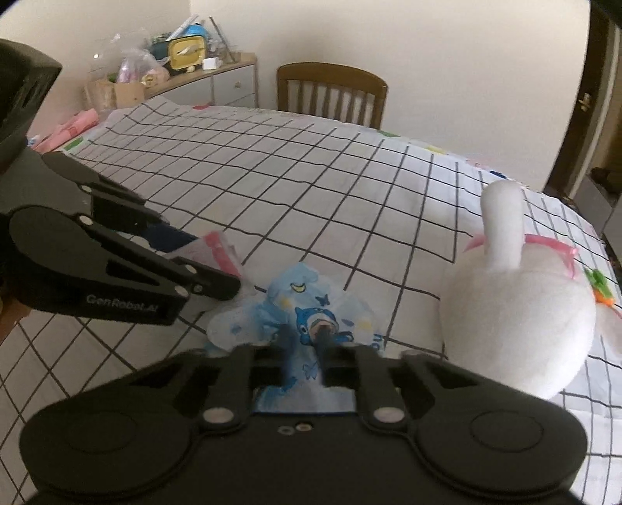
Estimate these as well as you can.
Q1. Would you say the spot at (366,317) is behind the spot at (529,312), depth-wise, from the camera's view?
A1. yes

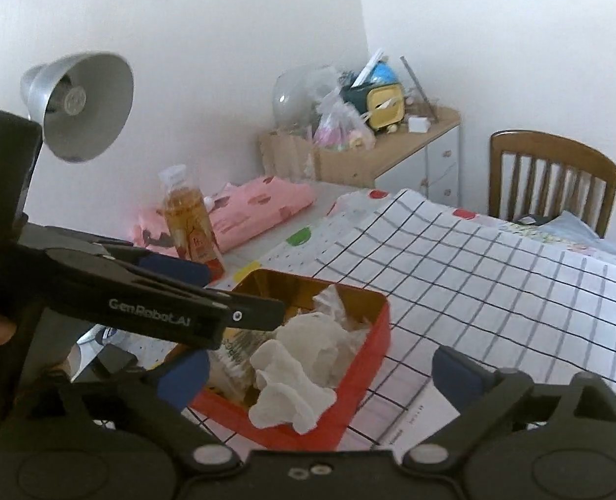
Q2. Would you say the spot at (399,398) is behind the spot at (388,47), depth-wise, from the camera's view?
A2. no

